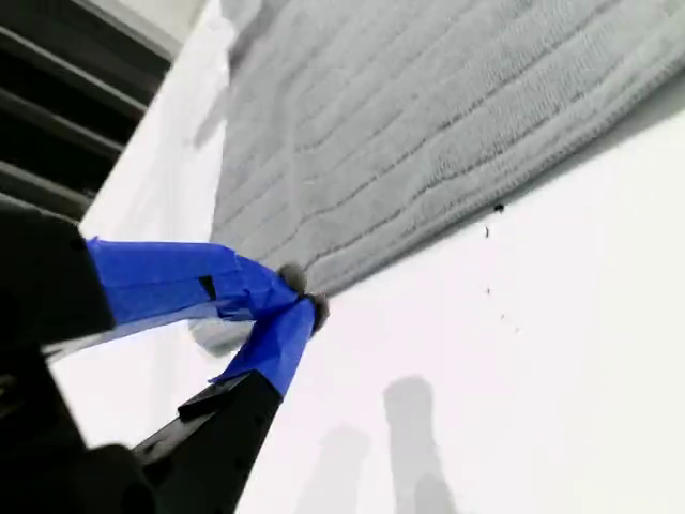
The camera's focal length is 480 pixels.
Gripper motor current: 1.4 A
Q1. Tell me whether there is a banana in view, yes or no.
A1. No, there is no banana in view.

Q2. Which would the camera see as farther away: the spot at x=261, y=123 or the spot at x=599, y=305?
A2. The spot at x=261, y=123

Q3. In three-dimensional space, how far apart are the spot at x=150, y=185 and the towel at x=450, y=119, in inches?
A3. Approximately 14.2in

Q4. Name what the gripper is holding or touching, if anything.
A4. The edge of a grey cloth

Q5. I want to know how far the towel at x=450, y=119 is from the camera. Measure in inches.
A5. Approximately 7.5in

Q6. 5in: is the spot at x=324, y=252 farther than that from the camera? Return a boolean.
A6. True

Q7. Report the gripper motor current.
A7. 1.4 A

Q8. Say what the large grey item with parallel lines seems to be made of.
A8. Soft fabric

